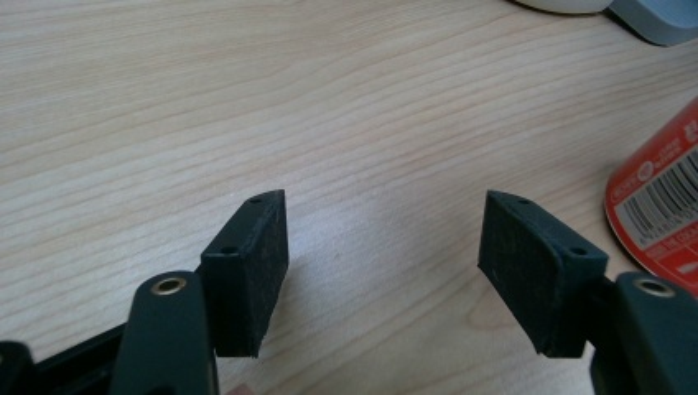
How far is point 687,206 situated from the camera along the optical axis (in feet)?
0.32

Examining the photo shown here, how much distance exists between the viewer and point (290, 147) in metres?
0.14

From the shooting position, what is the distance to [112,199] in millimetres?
124

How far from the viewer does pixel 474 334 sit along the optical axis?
0.10 meters

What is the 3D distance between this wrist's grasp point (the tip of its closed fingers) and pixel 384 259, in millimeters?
13

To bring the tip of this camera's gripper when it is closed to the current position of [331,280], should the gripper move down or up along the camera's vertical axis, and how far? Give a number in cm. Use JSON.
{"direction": "down", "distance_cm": 1.9}

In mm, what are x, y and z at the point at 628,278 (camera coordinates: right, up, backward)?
(48, -14, -61)

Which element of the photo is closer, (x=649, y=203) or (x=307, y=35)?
(x=649, y=203)

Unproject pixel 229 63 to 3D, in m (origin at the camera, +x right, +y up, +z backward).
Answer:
(-0.055, 0.062, -0.164)

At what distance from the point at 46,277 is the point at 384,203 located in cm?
11.0

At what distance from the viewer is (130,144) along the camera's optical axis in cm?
13.7

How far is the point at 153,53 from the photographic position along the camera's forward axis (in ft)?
0.54

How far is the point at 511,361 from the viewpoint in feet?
0.33

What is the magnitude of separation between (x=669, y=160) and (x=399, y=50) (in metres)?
0.12

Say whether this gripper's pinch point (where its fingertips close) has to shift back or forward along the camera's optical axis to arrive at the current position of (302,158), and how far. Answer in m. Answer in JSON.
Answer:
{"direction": "forward", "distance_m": 0.023}

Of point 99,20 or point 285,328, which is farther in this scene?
point 99,20

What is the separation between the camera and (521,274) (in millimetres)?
78

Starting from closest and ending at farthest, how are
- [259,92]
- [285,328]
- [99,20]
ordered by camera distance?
[285,328] → [259,92] → [99,20]

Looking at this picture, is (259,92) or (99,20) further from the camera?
(99,20)

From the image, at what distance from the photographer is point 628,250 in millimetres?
116

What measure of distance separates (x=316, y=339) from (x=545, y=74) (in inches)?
6.15

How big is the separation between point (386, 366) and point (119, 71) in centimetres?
16.4

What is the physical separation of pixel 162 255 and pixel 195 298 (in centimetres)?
6.4

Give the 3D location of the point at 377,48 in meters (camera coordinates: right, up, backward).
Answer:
(0.014, 0.073, -0.173)

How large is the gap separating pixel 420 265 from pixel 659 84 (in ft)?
0.50

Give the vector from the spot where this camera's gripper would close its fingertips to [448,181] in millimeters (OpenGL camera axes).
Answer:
(27, 13, -20)

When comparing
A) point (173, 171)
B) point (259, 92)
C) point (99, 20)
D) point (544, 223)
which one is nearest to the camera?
point (544, 223)
